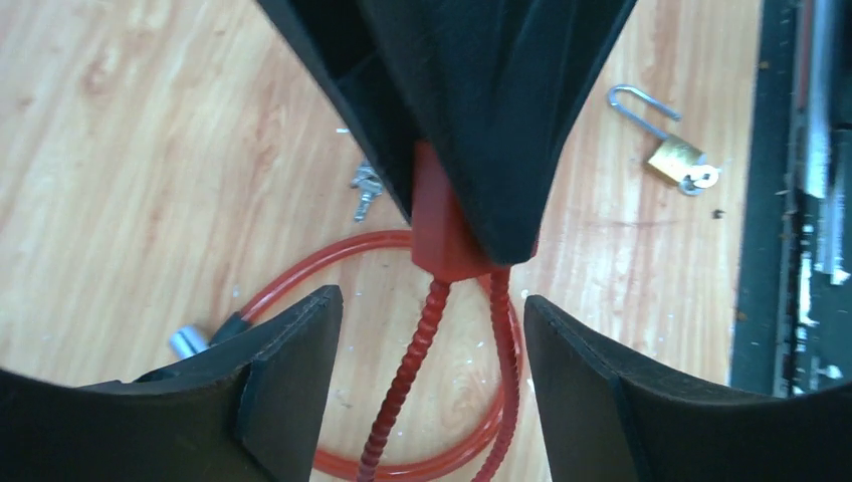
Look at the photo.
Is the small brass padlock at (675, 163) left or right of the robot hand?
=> Right.
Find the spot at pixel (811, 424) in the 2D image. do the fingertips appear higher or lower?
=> Higher.
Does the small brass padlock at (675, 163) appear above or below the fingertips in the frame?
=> Above.
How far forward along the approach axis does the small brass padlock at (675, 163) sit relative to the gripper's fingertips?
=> 16.0 centimeters.
